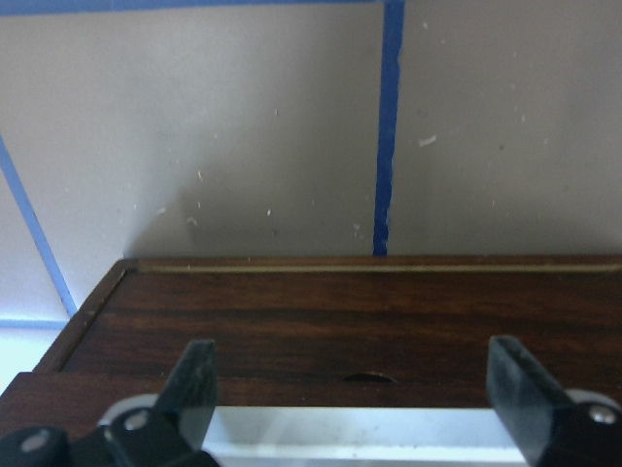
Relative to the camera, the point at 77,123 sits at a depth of twenty-seven centimetres.
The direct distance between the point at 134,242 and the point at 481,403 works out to twenty-four centimetres.
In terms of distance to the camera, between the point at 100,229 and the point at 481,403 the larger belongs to the point at 100,229.
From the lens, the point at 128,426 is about nine centimetres away.
